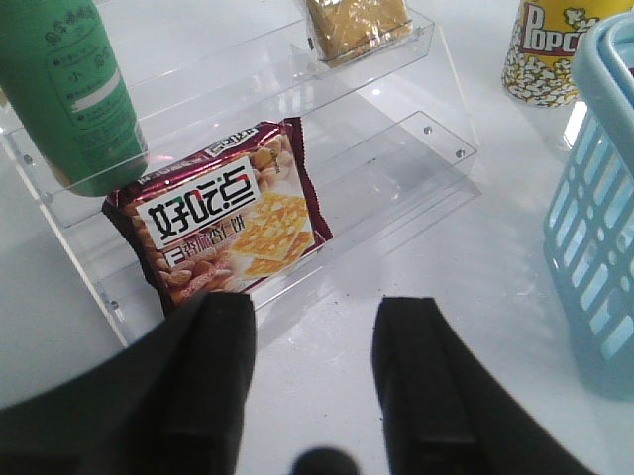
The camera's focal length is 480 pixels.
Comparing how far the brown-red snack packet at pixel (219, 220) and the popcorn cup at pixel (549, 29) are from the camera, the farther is the popcorn cup.
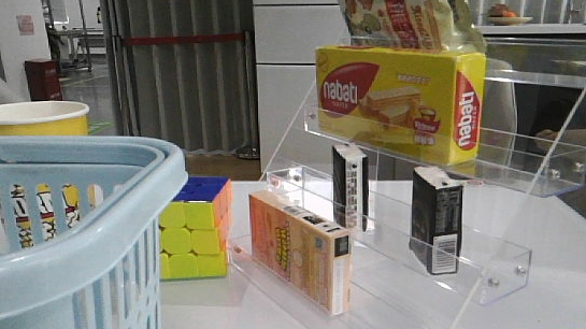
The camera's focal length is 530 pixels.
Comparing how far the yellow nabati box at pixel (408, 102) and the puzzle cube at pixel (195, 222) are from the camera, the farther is the puzzle cube.
